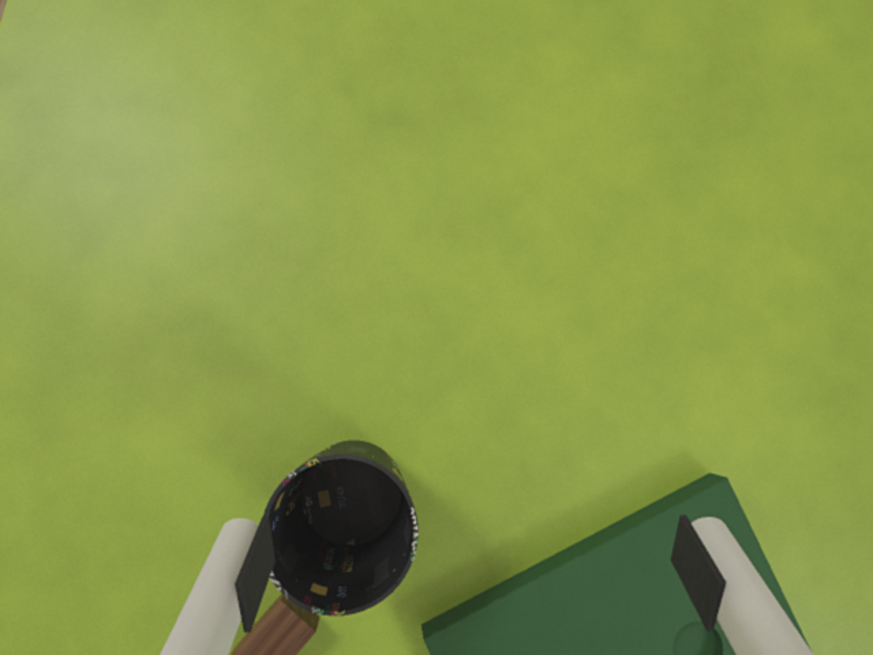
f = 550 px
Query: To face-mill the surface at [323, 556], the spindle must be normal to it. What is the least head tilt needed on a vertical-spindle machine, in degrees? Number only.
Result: 88
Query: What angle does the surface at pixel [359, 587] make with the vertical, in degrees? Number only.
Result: 2
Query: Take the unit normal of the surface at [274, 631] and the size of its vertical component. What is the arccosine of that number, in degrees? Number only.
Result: 0
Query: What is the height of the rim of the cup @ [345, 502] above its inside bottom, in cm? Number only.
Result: 6.0
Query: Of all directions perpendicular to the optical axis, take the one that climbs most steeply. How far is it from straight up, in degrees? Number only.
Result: 82
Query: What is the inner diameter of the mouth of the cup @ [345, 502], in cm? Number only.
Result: 4.3
